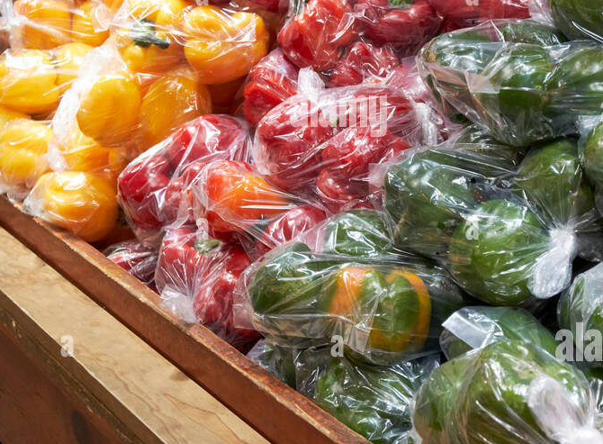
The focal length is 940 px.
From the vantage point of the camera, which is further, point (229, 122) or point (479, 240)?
point (229, 122)

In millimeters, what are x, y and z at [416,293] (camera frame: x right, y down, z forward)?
(122, 75, 998)

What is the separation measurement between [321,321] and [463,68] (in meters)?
0.32

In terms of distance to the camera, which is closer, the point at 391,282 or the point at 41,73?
the point at 391,282

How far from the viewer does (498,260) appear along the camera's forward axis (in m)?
0.93

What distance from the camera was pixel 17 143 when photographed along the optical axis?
1676 mm

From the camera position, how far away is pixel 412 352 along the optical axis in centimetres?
101

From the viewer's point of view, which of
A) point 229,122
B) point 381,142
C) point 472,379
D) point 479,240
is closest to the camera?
point 472,379

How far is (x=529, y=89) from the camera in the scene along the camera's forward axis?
0.97m

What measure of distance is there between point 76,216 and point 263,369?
1.83ft

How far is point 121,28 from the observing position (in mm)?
1603

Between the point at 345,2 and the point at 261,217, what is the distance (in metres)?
0.39

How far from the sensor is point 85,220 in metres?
1.55

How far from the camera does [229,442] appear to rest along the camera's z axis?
3.51 ft

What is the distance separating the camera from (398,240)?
41.5 inches

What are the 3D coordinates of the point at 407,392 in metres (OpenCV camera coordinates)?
(0.11, 0.18, 1.00)

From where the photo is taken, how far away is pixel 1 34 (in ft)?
6.50

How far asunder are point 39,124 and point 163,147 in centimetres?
35

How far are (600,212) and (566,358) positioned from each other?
0.49ft

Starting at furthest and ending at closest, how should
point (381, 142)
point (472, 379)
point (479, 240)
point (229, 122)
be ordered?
1. point (229, 122)
2. point (381, 142)
3. point (479, 240)
4. point (472, 379)

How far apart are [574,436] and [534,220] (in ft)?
0.89

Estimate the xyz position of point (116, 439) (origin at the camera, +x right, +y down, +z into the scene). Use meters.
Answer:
(-0.23, 0.27, 1.18)
